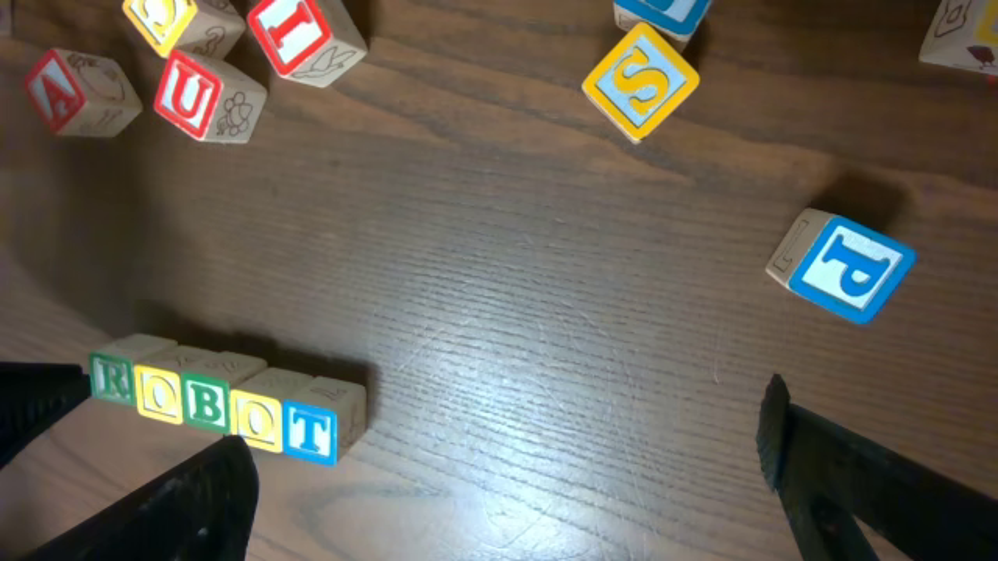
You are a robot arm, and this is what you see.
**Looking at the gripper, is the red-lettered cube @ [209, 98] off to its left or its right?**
left

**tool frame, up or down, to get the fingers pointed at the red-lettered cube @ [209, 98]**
up

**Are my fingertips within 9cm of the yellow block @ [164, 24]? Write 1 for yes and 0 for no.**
0

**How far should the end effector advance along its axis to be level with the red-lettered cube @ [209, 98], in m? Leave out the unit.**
0.156

